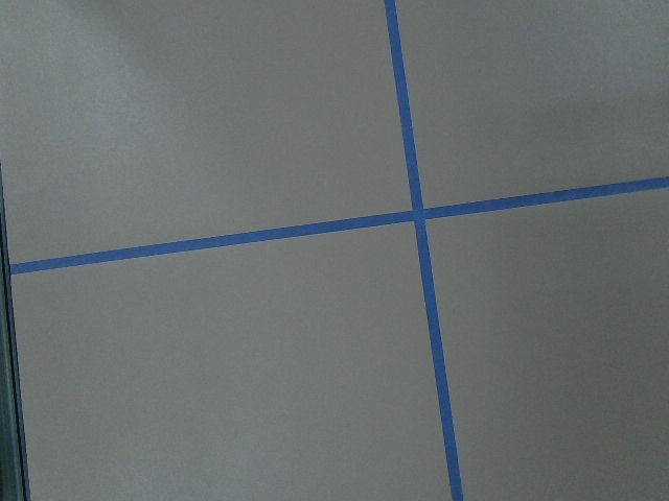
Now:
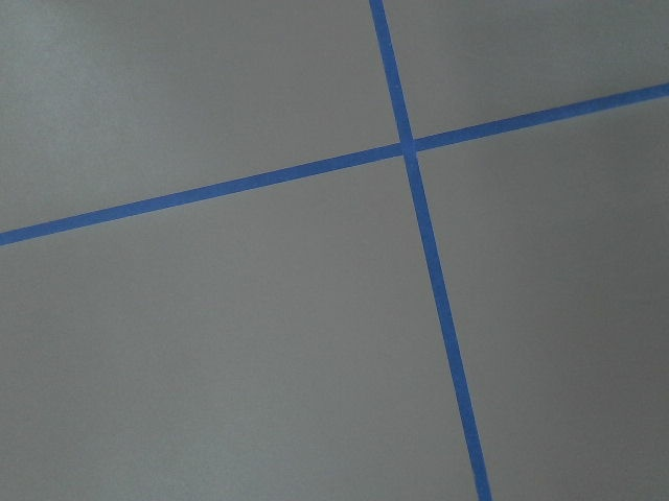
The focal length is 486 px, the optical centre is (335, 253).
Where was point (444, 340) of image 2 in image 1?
[436, 381]
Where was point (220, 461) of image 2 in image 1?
[237, 467]
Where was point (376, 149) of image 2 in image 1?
[392, 214]
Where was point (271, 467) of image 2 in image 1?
[280, 475]
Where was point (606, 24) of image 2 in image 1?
[594, 126]
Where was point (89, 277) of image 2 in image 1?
[141, 300]
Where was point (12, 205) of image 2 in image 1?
[82, 233]
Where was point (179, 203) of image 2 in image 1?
[222, 244]
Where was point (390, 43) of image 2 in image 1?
[411, 126]
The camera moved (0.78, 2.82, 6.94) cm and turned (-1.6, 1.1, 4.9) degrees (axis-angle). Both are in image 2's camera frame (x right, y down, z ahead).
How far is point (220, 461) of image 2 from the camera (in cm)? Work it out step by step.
In image 1: (237, 467)
Lens distortion: small
Without the rotation = (237, 467) rotated by (1.6, -1.1, -4.9) degrees = (246, 460)
Parallax in x = 246 - 220 = 26 px
Pixels from centre = 246 - 335 = -89 px
Depth = (focal length * move right - pixels from centre * move ahead) / parallax = (486 * 0.78 - (-89) * 6.94) / 26 = (379.08 - (-617.66)) / 26 = 996.74 / 26 = 38.3 cm
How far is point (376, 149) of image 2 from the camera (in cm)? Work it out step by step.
In image 1: (392, 214)
Lens distortion: small
Without the rotation = (392, 214) rotated by (1.6, -1.1, -4.9) degrees = (379, 196)
Parallax in y = 196 - 149 = 47 px
Pixels from centre = 196 - 253 = -57 px
Depth = (focal length * move down - pixels from centre * move ahead) / parallax = (486 * 2.82 - (-57) * 6.94) / 47 = (1370.52 - (-395.58)) / 47 = 1766.1 / 47 = 37.6 cm
